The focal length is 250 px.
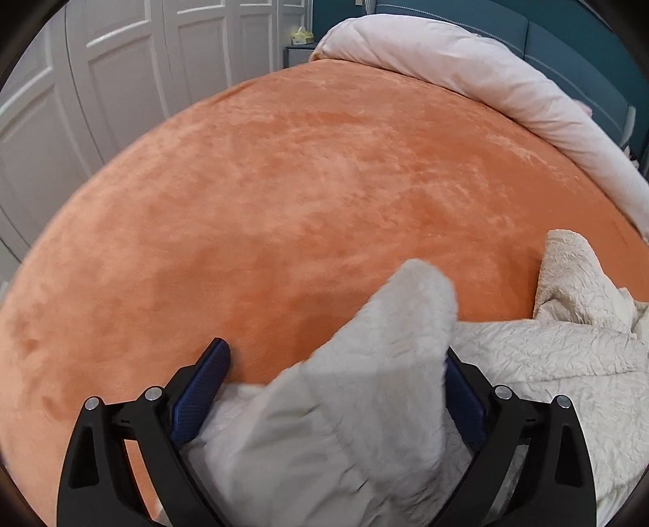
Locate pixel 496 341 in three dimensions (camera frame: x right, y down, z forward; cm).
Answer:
(9.3, 3.7, 11.0)

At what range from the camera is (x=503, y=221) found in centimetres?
18.0

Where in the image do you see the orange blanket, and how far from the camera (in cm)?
[284, 195], 17.6 cm

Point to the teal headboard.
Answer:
[565, 67]

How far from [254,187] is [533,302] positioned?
9.14 inches

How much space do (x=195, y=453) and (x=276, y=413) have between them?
0.042 metres

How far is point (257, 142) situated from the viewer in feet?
0.722

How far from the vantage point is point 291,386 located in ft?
0.298

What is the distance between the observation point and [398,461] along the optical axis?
0.073 meters

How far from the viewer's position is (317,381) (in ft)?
0.307

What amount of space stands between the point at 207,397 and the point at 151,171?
0.231 m

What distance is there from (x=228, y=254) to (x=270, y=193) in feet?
0.199

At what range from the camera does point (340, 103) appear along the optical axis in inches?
11.83

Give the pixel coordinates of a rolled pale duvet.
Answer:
[467,69]

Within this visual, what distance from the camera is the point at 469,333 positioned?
0.117m

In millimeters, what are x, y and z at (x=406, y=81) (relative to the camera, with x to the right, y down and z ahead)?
(199, -484, 466)

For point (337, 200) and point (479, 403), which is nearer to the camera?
point (479, 403)

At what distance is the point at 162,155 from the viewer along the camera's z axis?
0.209m

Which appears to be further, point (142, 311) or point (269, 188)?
point (269, 188)

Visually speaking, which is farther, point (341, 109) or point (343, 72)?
point (343, 72)
